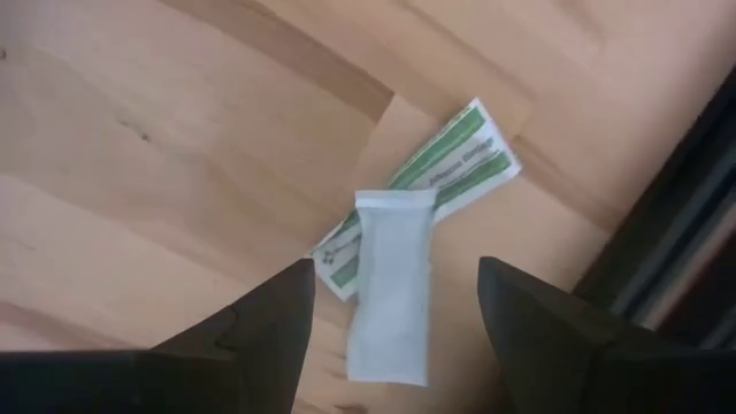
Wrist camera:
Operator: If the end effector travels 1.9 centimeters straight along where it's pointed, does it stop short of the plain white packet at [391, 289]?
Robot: Yep.
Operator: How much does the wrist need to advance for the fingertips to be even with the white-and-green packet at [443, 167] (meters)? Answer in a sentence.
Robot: In the gripper's forward direction, the gap from the tips to the white-and-green packet at [443, 167] measures 0.047 meters.
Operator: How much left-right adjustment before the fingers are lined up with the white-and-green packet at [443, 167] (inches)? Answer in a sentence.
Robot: Measured left/right from the fingertips, the white-and-green packet at [443, 167] sits 0.8 inches to the right.
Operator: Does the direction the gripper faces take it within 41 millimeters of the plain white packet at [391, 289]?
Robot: Yep.
